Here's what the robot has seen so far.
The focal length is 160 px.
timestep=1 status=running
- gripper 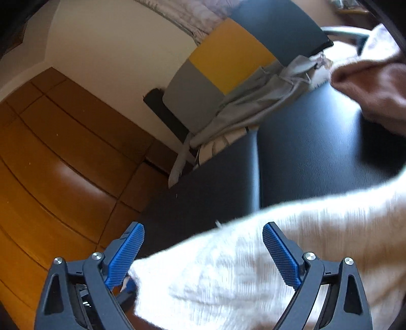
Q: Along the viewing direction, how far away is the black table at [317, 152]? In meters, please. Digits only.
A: 0.195
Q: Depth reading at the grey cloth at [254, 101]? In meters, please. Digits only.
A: 0.614
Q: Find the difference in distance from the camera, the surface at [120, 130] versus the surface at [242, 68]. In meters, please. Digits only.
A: 0.619
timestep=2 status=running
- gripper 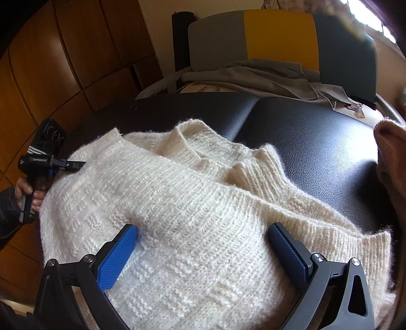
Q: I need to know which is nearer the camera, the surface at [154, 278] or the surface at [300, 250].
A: surface at [300, 250]
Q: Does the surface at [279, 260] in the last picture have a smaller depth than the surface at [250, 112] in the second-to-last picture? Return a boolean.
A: true
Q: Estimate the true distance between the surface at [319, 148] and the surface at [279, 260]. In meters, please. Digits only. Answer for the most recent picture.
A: 0.195
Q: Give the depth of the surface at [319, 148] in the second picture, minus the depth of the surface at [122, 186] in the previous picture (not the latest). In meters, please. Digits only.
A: -0.933
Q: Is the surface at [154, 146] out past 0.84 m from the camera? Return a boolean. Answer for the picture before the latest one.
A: true
